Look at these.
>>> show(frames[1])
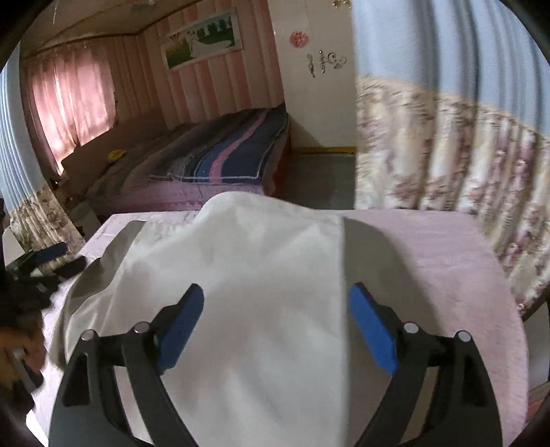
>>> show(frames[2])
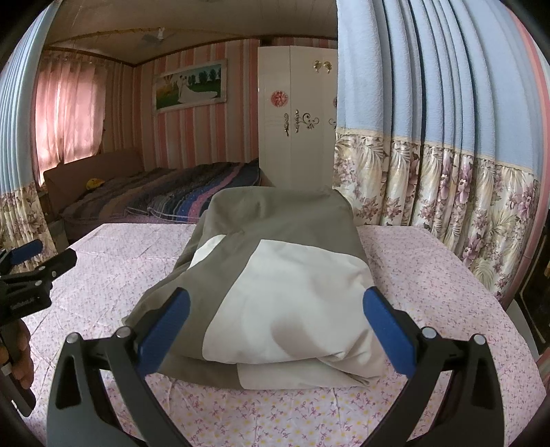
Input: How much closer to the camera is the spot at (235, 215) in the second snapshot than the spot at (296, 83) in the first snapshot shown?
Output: 1.60m.
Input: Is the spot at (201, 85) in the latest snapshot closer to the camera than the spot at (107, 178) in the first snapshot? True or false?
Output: False.
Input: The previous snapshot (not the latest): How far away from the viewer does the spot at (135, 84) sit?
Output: About 2.29m.
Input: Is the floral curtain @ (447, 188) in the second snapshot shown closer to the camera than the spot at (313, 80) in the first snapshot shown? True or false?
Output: True.
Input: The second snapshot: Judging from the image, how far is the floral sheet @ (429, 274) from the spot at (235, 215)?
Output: About 0.36m.
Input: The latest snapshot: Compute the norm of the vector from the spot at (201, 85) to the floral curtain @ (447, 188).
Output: About 3.41m.
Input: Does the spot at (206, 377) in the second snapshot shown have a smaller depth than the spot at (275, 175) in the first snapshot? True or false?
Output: True.
